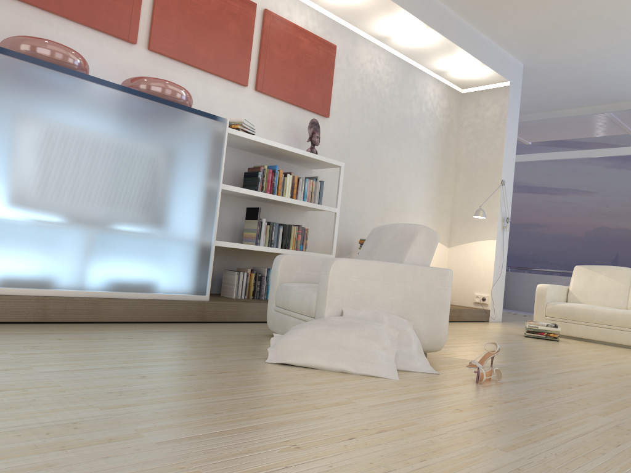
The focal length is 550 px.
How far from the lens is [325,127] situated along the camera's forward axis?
5895mm

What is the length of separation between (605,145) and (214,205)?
1276cm

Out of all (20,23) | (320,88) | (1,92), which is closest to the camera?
(1,92)

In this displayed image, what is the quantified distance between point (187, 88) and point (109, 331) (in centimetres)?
235

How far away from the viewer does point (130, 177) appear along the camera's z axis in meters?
3.65

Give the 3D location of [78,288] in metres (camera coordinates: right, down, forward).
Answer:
(-1.49, 0.33, 3.43)

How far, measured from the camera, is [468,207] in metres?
7.58

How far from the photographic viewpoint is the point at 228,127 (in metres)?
4.19

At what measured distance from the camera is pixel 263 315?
446cm

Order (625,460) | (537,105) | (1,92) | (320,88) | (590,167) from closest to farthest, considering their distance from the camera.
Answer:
(625,460)
(1,92)
(320,88)
(537,105)
(590,167)

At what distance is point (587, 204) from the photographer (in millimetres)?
13325

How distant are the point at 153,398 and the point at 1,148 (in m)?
2.01

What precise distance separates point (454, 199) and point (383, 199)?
158 cm

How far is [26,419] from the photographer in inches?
61.1

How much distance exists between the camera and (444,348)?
13.3 ft

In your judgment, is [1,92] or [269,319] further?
[269,319]

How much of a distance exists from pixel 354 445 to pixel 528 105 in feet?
29.3

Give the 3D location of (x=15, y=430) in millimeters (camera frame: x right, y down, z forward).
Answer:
(-800, 516, 1454)

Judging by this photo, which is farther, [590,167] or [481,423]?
[590,167]

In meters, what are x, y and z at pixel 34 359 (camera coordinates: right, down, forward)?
(-1.18, 0.52, 2.30)

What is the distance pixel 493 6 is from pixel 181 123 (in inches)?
160

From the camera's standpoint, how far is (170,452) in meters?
1.41
